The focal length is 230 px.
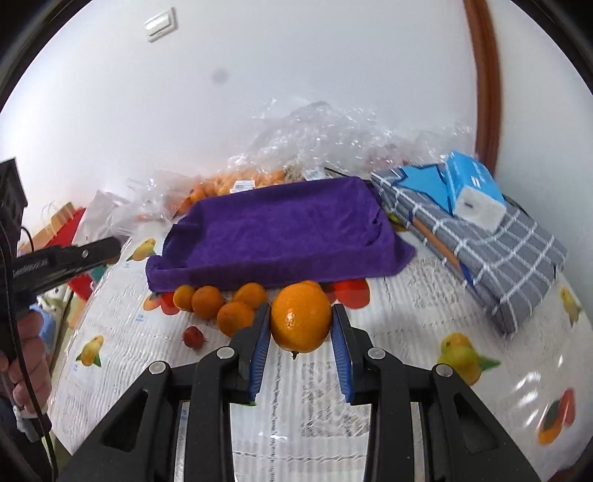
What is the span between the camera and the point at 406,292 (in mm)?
242

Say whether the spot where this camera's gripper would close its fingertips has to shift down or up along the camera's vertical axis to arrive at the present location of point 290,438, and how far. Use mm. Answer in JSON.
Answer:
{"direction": "down", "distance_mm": 120}

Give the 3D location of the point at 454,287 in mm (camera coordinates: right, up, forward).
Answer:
(188, -43, 230)

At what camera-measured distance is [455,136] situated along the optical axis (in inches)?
17.21

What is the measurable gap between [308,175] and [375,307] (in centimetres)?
30.1

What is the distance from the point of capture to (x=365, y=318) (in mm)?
230

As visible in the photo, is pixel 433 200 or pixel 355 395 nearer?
pixel 355 395

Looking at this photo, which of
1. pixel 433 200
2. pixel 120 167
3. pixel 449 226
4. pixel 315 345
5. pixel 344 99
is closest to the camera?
pixel 315 345

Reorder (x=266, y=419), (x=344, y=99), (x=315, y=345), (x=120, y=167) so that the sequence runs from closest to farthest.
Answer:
(x=315, y=345), (x=266, y=419), (x=344, y=99), (x=120, y=167)

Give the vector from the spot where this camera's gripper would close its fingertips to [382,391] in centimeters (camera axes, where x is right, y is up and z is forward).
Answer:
(2.3, -0.5, -7.3)

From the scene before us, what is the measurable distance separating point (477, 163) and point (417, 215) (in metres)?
0.206

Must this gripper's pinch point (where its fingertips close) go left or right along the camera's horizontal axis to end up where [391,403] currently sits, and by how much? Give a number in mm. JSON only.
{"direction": "right", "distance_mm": 25}

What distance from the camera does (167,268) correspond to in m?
0.294

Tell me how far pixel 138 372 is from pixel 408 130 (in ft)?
2.290

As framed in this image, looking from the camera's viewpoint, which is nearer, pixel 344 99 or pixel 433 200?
pixel 433 200

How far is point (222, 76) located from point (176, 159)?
0.858 ft

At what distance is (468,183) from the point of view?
25.4 centimetres

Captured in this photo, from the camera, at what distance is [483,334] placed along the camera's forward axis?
0.176 metres

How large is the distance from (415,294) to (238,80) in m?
0.555

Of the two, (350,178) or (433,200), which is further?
(350,178)

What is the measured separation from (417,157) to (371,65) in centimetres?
24.3

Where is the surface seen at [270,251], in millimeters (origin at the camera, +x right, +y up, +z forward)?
(-44, 0, 328)

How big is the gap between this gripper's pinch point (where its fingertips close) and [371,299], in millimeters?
142

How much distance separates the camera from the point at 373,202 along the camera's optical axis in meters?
0.322

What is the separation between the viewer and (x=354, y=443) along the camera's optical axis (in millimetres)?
133

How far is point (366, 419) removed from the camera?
147 mm

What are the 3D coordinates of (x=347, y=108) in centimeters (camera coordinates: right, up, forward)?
(10.8, 33.5, 44.9)
